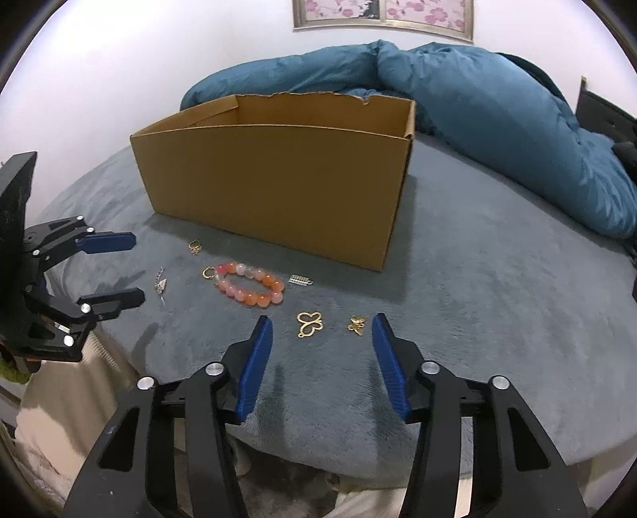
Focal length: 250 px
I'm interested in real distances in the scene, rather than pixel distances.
- Based on this photo, what's the distance between the point at x=313, y=348 and the point at x=415, y=94? Tell me briefly.
- approx 47.6 cm
- Depth reading at the point at x=415, y=94? Tell me briefly.
- Approximately 36.5 cm.
- Range to the point at x=197, y=192? Tell me briefly.
- It's 20.1 cm away.
- Work out how far the point at x=179, y=405 is from the point at x=202, y=166. Tell me briefly.
- ~18.0 cm
